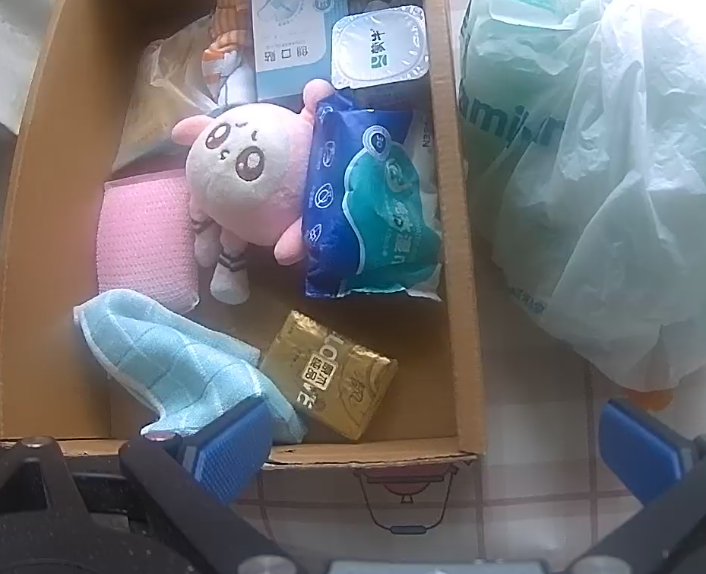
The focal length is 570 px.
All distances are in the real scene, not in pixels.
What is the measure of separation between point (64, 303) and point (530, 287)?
303 millimetres

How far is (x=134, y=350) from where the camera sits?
1.134 feet

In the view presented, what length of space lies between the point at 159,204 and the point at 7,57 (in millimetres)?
602

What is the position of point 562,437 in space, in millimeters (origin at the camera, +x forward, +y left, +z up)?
(316, -123, -92)

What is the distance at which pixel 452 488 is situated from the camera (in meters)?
0.327

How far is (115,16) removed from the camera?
0.411 meters

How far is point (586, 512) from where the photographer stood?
0.304m

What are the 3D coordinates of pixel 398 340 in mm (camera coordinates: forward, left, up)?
(345, -28, -32)

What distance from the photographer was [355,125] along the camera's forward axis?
1.018ft

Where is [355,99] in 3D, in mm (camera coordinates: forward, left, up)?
(332, 0, 113)

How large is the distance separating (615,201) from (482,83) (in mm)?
92

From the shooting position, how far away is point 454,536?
32.2 centimetres

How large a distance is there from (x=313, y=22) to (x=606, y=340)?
284 mm

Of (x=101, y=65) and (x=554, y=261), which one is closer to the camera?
(x=554, y=261)

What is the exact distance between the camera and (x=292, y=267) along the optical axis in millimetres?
365

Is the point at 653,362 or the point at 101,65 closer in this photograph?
the point at 653,362

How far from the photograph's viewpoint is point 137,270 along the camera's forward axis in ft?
1.230

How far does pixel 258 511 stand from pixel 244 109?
259mm

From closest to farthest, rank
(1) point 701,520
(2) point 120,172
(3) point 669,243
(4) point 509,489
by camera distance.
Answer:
(1) point 701,520 → (3) point 669,243 → (4) point 509,489 → (2) point 120,172

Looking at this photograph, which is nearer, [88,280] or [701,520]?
[701,520]

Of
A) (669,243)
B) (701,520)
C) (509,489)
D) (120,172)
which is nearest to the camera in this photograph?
(701,520)

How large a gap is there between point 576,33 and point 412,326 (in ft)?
0.637

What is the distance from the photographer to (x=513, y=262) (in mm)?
288
